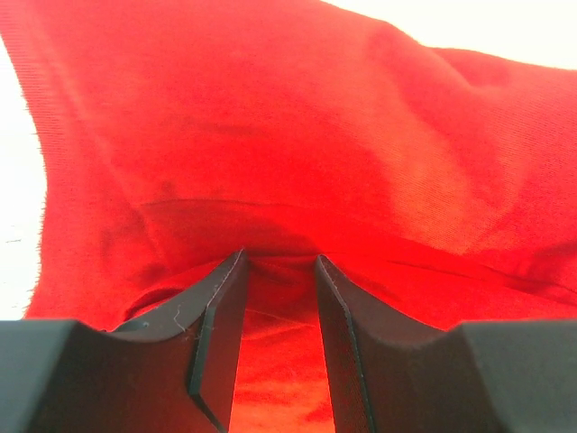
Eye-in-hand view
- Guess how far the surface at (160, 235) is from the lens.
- 14.6 centimeters, roughly.
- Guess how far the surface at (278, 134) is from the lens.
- 12.3 centimeters, roughly.
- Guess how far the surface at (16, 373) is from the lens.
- 3.0 centimeters, roughly.
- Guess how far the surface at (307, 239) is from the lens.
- 14.6 centimeters, roughly.
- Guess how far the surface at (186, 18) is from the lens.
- 11.0 centimeters, roughly.
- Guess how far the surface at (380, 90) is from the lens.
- 11.7 centimeters, roughly.
